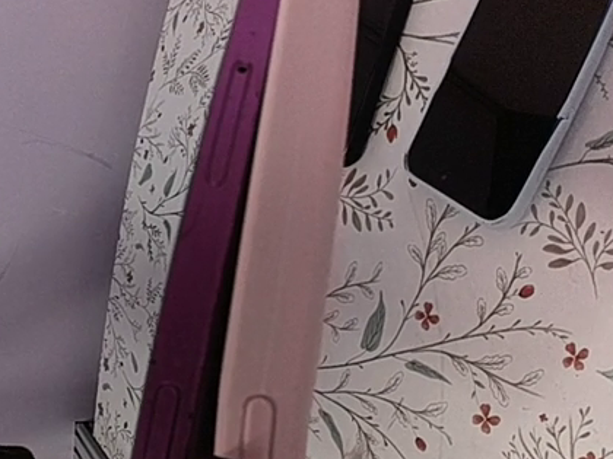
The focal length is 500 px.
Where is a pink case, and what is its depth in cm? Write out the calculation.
Position in the image: (276, 314)
Opposite edges: (239, 269), (327, 277)
Size in the image = √((327 - 239)² + (277 - 269)²) = 88 px
True size ≈ 1.1 cm
Distance = focal length × true size / size in the image = 500 × 1.1 / 88 = 6.2 cm
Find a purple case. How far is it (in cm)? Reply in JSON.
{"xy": [181, 382], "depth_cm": 6.2}
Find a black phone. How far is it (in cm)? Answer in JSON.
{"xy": [531, 44], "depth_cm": 19.5}
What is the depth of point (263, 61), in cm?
6.7
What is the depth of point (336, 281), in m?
0.305
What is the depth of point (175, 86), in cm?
49.7
